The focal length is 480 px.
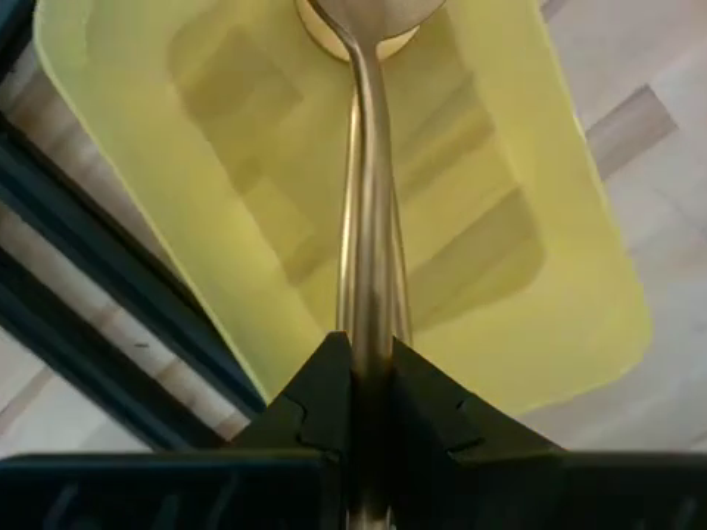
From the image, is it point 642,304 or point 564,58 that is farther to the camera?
point 564,58

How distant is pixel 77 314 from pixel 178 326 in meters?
0.063

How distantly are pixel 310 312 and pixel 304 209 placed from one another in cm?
5.1

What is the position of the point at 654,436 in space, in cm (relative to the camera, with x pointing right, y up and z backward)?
(15.2, -8.7, -25.0)

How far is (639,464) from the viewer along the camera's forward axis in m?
0.037

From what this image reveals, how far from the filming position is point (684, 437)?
25.0cm

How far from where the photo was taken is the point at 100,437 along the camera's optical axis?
26.0 centimetres

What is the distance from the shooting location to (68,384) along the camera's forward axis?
0.248 m

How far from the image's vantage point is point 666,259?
0.217 m

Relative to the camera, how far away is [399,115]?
0.647 feet

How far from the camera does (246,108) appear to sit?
196 mm

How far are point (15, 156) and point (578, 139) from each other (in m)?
0.233

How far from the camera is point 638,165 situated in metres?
0.203

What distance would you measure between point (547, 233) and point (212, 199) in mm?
148

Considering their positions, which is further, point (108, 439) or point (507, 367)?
point (108, 439)

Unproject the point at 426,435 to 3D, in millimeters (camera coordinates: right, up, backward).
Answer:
(10, -23, -65)

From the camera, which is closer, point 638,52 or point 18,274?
point 638,52
